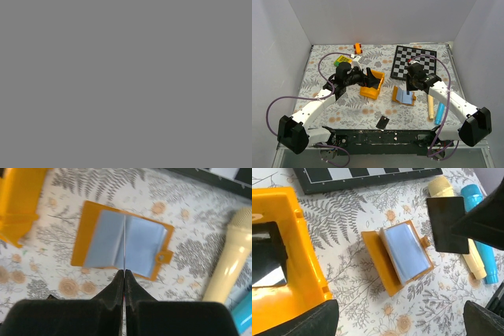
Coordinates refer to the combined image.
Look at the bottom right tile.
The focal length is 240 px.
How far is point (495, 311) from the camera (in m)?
0.553
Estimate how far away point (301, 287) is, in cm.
30.5
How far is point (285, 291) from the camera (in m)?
0.309
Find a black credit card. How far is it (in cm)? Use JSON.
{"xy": [446, 224], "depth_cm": 32.9}
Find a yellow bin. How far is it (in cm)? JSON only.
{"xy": [304, 266], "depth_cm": 27.7}
